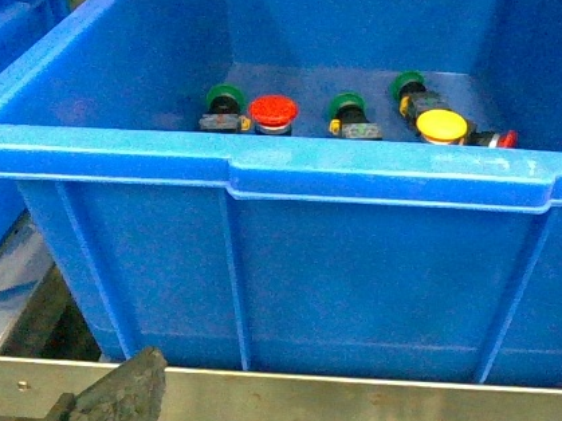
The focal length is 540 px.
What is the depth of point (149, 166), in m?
0.196
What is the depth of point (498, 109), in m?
0.577
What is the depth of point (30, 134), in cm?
20.1
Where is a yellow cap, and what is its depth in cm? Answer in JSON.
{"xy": [439, 126], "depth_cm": 50.2}
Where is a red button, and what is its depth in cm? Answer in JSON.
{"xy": [272, 110], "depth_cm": 50.6}
